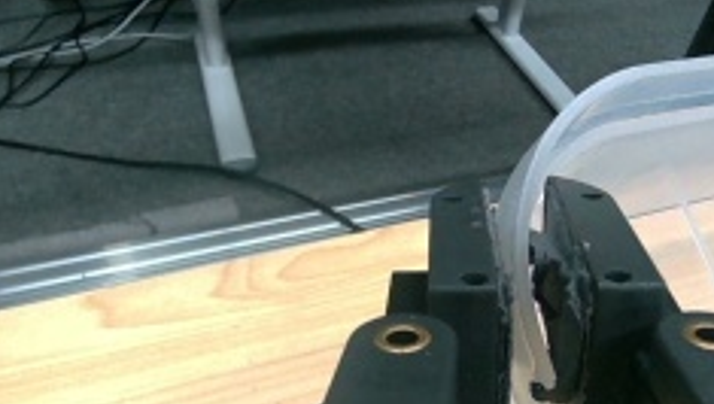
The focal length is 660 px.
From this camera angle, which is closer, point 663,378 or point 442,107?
point 663,378

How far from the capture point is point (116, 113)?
1.487 m

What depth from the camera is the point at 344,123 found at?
59.14 inches

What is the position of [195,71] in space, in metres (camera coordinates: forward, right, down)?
(1.622, -0.359, -0.297)

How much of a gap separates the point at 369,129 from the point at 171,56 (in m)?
0.516

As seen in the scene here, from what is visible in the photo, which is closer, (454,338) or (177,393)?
(454,338)

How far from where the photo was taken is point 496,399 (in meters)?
0.085

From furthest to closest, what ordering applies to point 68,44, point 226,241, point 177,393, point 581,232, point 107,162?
point 68,44 → point 107,162 → point 226,241 → point 177,393 → point 581,232

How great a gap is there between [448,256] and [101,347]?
8.92 inches

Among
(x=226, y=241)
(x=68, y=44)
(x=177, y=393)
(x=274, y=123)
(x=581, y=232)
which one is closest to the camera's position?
(x=581, y=232)

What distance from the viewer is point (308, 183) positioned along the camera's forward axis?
135.3 cm

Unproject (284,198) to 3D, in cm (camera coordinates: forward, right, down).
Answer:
(131.5, -13.4, -0.4)

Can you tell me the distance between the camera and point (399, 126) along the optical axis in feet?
4.938

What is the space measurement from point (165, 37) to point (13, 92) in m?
0.358

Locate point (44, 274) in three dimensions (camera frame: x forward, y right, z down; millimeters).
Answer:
(1166, -502, 122)

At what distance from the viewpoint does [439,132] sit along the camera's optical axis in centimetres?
149.3

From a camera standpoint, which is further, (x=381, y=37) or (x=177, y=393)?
(x=381, y=37)

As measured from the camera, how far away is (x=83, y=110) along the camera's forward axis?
4.897ft

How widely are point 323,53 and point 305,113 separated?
256 millimetres

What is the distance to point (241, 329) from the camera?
0.288 metres

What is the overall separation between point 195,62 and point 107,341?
4.735ft

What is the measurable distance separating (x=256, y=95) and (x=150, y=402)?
1.345m

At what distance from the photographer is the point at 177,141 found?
1429 millimetres
